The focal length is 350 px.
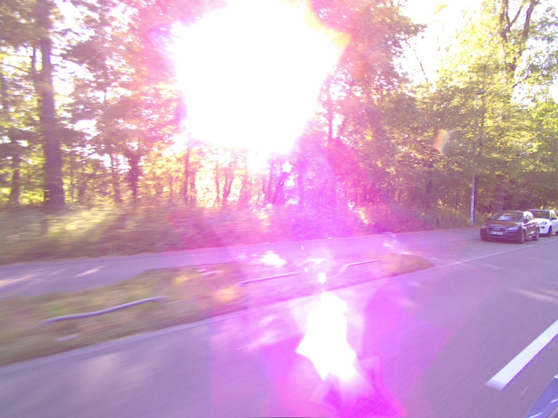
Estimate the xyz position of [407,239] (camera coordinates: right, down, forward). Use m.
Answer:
(5.32, 1.21, 14.16)

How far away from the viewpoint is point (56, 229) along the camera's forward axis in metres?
8.66

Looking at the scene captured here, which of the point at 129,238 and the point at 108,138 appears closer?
the point at 129,238

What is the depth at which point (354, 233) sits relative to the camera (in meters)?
14.7

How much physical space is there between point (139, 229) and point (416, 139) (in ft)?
57.3

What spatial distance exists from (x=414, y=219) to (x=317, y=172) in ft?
26.3

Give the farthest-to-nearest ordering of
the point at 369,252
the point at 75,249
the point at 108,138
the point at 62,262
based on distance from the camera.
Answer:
1. the point at 108,138
2. the point at 369,252
3. the point at 75,249
4. the point at 62,262

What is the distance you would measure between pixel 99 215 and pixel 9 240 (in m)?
2.08

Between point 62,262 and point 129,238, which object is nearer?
point 62,262

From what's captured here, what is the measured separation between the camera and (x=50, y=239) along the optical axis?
321 inches

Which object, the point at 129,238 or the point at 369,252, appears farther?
the point at 369,252

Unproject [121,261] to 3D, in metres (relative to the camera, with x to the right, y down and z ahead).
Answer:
(-3.58, 1.15, 7.99)

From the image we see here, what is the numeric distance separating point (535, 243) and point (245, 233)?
484 inches

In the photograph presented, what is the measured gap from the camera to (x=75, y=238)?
8340 millimetres

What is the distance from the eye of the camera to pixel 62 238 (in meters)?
8.31

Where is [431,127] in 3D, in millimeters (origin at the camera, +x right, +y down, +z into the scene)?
(10752, -5536, 24040)

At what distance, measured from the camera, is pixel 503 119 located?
24186 mm

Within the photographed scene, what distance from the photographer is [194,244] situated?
10.1 m

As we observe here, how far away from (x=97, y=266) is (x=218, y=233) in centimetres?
391

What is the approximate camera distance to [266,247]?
10.6m

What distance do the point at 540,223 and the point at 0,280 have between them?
891 inches

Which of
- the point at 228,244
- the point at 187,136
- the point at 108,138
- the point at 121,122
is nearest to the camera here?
the point at 228,244

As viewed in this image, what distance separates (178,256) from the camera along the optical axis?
8.88 metres
